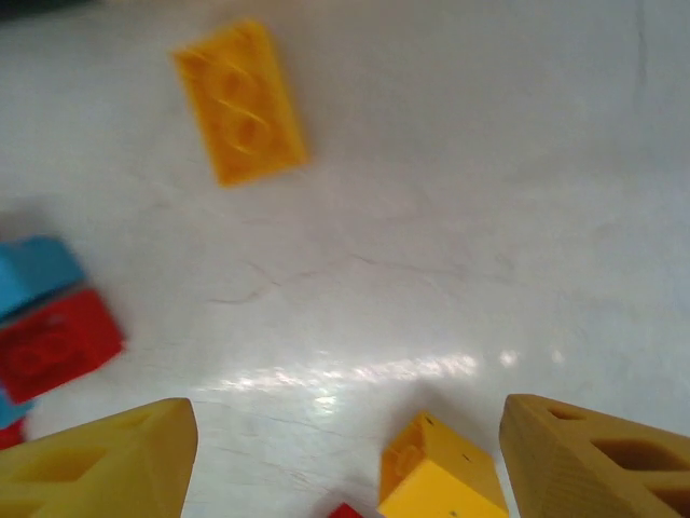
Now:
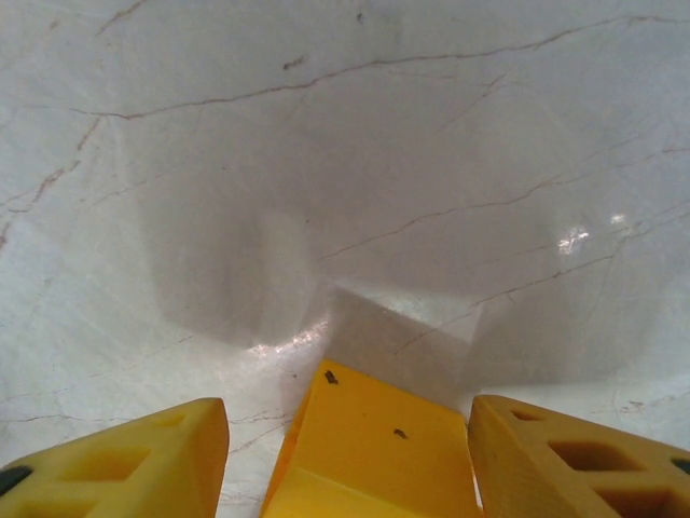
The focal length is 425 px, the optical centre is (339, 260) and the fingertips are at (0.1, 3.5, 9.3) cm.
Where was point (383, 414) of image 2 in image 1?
[458, 446]
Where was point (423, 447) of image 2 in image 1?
[477, 467]
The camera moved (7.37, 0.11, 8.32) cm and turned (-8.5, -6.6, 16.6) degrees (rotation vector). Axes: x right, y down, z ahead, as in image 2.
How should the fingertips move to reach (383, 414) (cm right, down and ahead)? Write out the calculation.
Match in image 1: (458, 446)
Lens distortion: small
Corrected for the turn = (458, 446) rotated by (8.5, 6.6, -16.6) degrees = (545, 335)
Disparity in x = 545 - 383 = 162 px
Pixels from centre = 545 - 339 = 206 px
Depth = (focal length * move right - pixels from centre * move ahead) / disparity = (425 * 7.37 - 206 * 8.32) / 162 = (3132.25 - 1713.92) / 162 = 1418.33 / 162 = 8.8 cm
Right of the camera = (x - centre x) * depth / focal length = (383 - 339) * 8.8 / 425 = 0.9 cm
Down from the camera = (y - centre y) * depth / focal length = (414 - 260) * 8.8 / 425 = 3.2 cm
From the fingertips = (right, down, depth) - fingertips = (0.9, 3.2, 8.8) - (0.1, 3.5, 9.3) = (0.8, -0.3, -0.5) cm
Between the fingers? yes
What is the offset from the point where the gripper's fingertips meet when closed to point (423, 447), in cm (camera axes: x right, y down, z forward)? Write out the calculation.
Match in image 1: (477, 467)
Lens distortion: small
Corrected for the turn = (477, 467) rotated by (8.5, 6.6, -16.6) degrees = (569, 349)
Disparity in x = 569 - 423 = 146 px
Pixels from centre = 569 - 339 = 230 px
Depth = (focal length * move right - pixels from centre * move ahead) / disparity = (425 * 7.37 - 230 * 8.32) / 146 = (3132.25 - 1913.6) / 146 = 1218.65 / 146 = 8.3 cm
Right of the camera = (x - centre x) * depth / focal length = (423 - 339) * 8.3 / 425 = 1.6 cm
Down from the camera = (y - centre y) * depth / focal length = (447 - 260) * 8.3 / 425 = 3.7 cm
From the fingertips = (right, down, depth) - fingertips = (1.6, 3.7, 8.3) - (0.1, 3.5, 9.3) = (1.5, 0.2, -1.0) cm
Between the fingers? yes
